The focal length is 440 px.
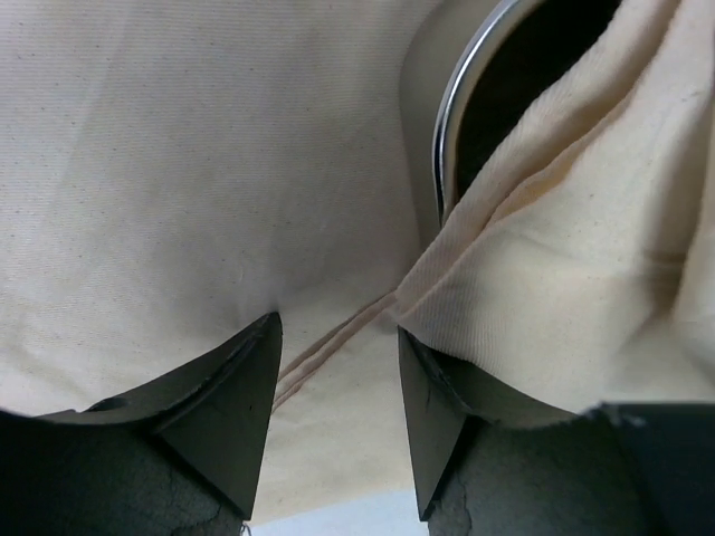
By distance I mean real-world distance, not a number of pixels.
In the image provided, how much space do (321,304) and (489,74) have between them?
0.089 meters

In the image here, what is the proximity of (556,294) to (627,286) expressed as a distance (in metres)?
0.027

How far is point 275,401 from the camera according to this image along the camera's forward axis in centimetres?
17.7

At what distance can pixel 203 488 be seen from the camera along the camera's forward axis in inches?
3.04

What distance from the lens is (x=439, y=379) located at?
0.089 meters

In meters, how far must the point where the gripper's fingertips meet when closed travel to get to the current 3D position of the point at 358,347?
0.025

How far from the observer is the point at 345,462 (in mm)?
212

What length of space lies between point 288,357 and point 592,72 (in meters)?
0.135

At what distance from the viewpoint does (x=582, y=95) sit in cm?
12.5

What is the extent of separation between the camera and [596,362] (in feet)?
0.533

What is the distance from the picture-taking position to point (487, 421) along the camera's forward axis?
0.061 meters

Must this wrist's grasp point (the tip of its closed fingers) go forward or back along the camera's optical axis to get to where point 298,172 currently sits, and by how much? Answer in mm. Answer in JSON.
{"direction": "back", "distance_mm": 26}

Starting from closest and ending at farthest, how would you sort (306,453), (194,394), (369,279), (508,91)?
(194,394) < (508,91) < (369,279) < (306,453)

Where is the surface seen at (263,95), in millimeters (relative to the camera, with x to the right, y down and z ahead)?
(-23, -45, 110)

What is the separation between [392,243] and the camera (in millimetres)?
146

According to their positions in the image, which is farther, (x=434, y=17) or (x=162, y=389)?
(x=434, y=17)

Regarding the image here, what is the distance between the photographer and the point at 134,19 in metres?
0.094

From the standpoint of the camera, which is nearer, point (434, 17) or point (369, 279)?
point (434, 17)

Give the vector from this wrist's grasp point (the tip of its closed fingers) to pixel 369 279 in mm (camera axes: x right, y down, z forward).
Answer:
(10, -15, 3)

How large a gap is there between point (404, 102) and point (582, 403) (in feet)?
0.430

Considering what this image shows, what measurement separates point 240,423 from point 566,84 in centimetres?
12.6

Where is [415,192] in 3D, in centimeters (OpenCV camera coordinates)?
(1.9, -2.5, 13.7)

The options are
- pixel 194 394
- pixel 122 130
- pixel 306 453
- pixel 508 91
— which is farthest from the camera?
pixel 306 453

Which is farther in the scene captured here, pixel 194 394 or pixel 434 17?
pixel 434 17

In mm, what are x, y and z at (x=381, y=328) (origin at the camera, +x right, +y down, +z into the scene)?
(10, 21, 166)

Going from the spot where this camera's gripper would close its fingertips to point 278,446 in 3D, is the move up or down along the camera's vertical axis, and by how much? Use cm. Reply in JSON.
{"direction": "down", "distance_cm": 6.0}
